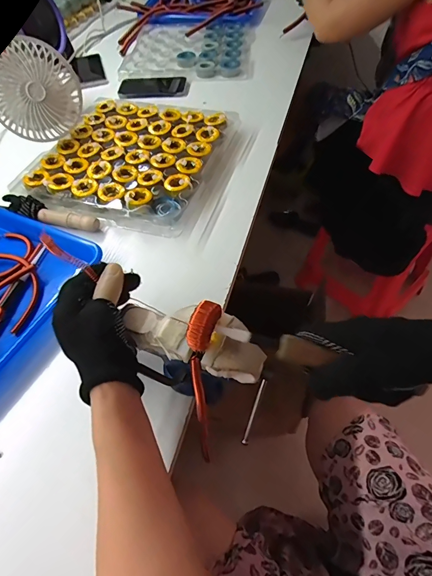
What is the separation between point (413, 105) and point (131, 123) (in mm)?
614

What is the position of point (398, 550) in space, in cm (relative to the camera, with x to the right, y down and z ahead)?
(22.6, 32.4, 44.1)

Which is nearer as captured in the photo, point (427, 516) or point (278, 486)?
point (427, 516)

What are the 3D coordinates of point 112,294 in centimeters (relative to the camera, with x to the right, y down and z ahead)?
(-10.1, 0.6, 34.5)

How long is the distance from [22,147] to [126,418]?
1.981ft

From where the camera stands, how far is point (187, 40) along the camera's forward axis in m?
0.92

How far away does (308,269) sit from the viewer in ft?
4.41

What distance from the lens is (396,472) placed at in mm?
491

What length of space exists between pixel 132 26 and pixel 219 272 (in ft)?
2.96

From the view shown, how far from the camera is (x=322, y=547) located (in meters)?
0.56

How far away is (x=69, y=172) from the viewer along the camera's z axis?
0.57 m

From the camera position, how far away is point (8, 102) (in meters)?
0.56

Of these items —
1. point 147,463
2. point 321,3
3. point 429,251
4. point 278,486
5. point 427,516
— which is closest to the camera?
point 147,463

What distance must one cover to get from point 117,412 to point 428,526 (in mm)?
425

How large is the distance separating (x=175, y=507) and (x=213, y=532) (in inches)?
8.33

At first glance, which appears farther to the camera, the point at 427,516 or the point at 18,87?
the point at 18,87

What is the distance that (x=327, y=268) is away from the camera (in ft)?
4.04

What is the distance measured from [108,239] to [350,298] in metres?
0.93

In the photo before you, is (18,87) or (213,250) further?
(18,87)

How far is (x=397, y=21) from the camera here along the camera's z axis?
75.4cm

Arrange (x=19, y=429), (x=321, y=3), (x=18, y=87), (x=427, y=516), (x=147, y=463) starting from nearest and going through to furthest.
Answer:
(x=147, y=463) < (x=19, y=429) < (x=427, y=516) < (x=18, y=87) < (x=321, y=3)

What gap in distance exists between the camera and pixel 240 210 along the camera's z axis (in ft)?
1.77

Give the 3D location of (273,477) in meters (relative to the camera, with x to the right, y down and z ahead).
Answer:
(0.182, 0.603, 1.137)
